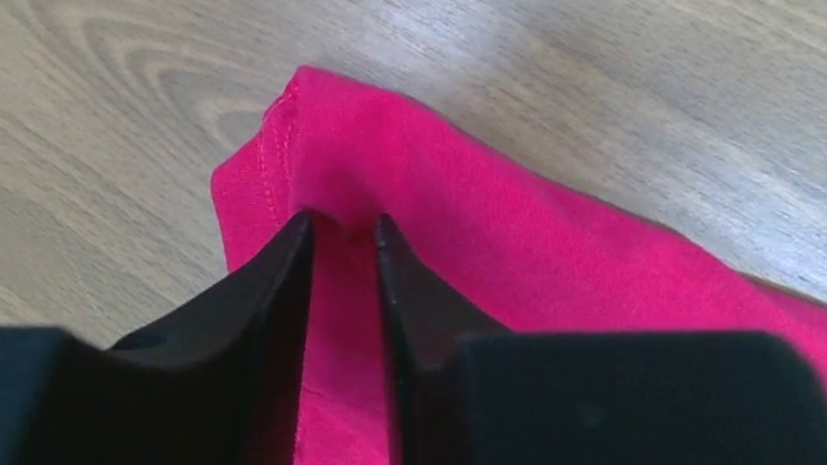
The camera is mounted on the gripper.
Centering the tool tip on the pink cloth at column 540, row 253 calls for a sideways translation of 49 millimeters to the right.
